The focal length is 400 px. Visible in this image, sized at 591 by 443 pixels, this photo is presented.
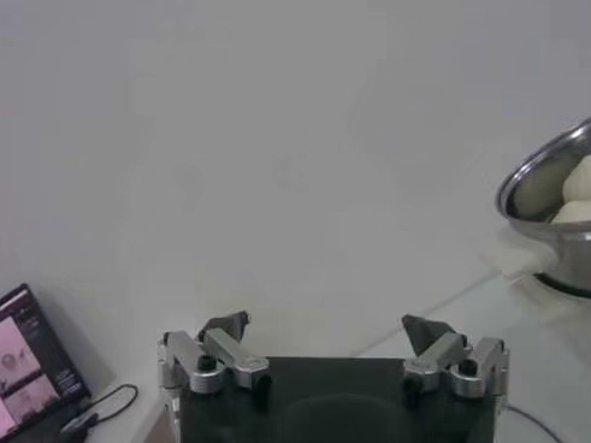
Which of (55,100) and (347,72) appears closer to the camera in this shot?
(347,72)

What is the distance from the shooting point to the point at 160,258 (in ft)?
2.467

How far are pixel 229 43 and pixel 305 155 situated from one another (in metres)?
0.224

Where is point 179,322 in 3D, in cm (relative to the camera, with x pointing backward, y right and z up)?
(-77.1, -22.3, -19.4)

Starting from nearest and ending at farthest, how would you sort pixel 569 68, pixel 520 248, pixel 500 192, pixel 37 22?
pixel 520 248, pixel 500 192, pixel 569 68, pixel 37 22

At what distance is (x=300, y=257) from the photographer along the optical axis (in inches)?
28.47

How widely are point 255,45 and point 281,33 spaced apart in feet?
0.152

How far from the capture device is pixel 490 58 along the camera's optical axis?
63.6 centimetres

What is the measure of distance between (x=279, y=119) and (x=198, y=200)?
206 millimetres

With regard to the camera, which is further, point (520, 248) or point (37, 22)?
point (37, 22)

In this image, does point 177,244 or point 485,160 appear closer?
point 485,160

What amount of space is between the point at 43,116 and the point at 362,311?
67.6 cm

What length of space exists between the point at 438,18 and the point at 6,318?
95.0 centimetres

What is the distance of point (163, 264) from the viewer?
2.474 ft

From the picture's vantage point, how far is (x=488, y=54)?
2.086 feet

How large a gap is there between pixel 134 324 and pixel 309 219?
40.5 cm

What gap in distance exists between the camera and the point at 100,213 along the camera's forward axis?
29.48 inches

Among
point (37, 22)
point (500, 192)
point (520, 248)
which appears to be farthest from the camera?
point (37, 22)

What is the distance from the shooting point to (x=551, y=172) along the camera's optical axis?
459 mm

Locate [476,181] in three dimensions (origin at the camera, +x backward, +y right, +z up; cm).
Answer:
(-67.1, 31.1, 6.9)

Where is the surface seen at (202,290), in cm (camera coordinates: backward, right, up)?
(-75.5, -17.4, -13.1)

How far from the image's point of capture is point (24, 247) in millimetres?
779

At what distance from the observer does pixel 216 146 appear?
0.703m
